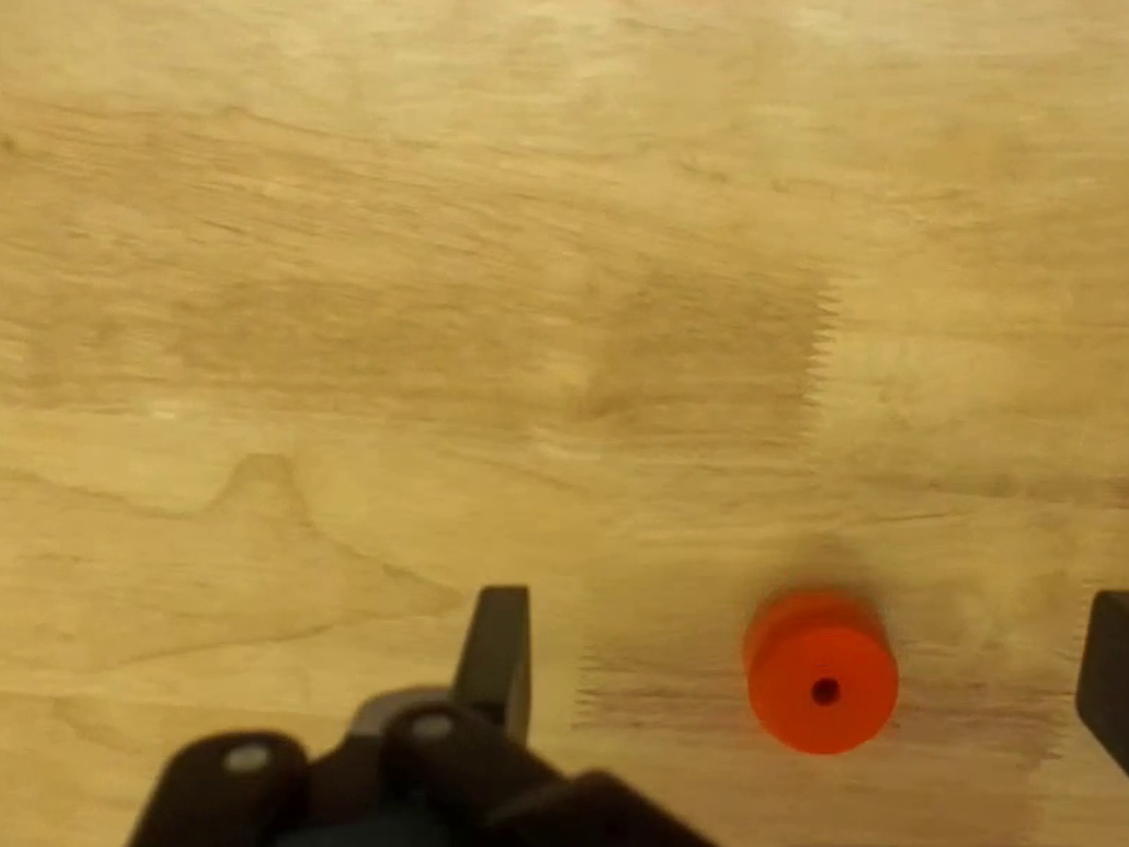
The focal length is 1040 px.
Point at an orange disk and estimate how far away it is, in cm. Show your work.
Position in the image: (823, 678)
Edges: (810, 592), (833, 753)
Apparent span = sqrt((833 - 810)^2 + (753 - 592)^2) = 163 px
Physical span: about 4.1 cm
Depth = focal length * physical span / apparent span = 1040 * 4.1 / 163 = 26.2 cm
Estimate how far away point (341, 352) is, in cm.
25.4
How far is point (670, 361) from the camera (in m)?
0.256
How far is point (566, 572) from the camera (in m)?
0.269
